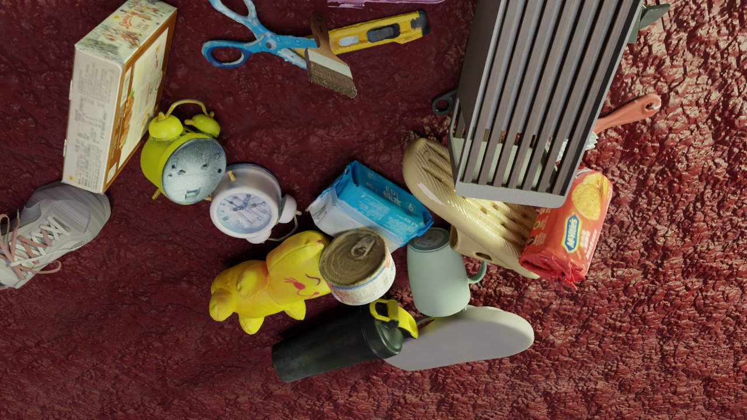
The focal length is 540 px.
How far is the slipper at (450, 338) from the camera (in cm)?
85.0
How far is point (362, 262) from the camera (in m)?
0.622
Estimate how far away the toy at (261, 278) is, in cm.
73.1
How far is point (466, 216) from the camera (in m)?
0.643
